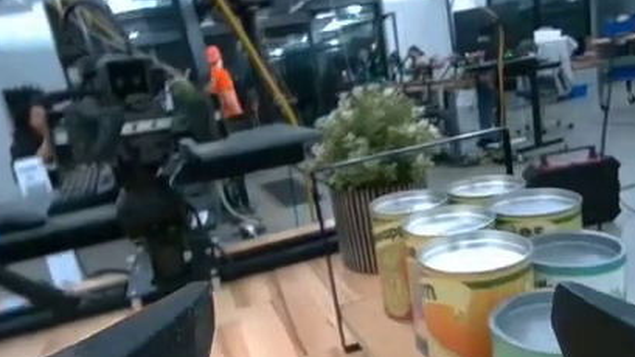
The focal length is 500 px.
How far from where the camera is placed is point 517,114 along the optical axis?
4.20m

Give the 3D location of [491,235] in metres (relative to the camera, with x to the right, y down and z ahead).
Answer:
(0.109, 0.035, 0.305)

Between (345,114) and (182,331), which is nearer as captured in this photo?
(182,331)

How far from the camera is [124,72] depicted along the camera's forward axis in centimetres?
56.2

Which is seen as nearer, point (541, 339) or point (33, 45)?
point (541, 339)

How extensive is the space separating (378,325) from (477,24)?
156.38 inches

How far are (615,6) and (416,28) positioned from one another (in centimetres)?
179.4

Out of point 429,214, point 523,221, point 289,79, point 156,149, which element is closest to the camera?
point 523,221

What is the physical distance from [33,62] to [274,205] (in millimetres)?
2908

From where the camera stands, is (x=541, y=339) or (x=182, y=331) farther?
(x=541, y=339)

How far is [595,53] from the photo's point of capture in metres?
4.50

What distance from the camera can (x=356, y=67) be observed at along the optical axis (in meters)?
4.63

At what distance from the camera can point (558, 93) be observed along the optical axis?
444.3 centimetres

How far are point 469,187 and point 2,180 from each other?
17.254 ft

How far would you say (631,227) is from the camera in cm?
262.6

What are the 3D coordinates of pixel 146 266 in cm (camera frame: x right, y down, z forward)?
(-24.7, 12.8, 73.6)

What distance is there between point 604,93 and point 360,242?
15.380 ft

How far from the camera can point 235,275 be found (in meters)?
0.72

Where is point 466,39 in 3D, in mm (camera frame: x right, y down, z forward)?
(1205, -1113, 4046)

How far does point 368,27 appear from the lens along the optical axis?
4591 mm

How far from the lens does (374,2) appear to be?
4.60 meters

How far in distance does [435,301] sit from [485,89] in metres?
4.01

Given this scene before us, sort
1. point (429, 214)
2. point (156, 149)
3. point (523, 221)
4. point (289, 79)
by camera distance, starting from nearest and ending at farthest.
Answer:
point (523, 221) < point (429, 214) < point (156, 149) < point (289, 79)
